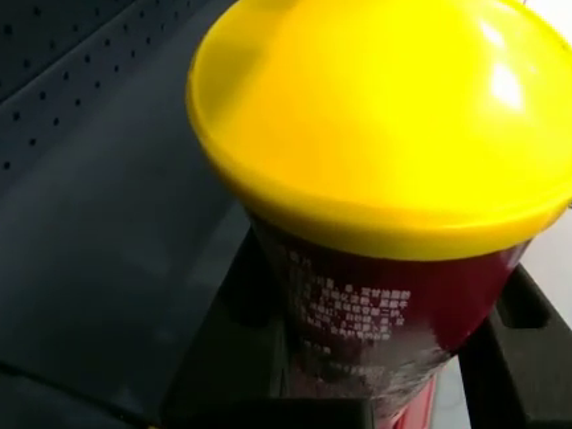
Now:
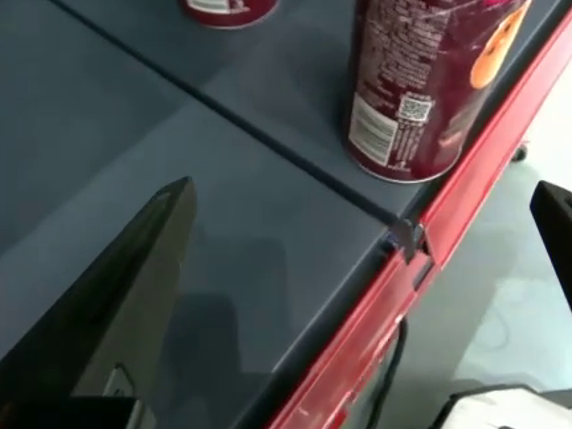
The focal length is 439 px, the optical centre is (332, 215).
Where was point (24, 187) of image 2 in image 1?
out of view
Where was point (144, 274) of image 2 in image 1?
on the gripper
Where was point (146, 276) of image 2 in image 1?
on the gripper
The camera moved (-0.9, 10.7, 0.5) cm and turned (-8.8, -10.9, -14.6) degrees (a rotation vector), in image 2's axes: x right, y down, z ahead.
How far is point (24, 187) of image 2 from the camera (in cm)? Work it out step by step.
Same point in image 1: out of view, so can't triangulate
Depth by eye: about 21.7 cm
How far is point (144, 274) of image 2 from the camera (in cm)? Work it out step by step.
Same point in image 1: it moves with the camera, so can't triangulate
Depth by eye: about 9.5 cm
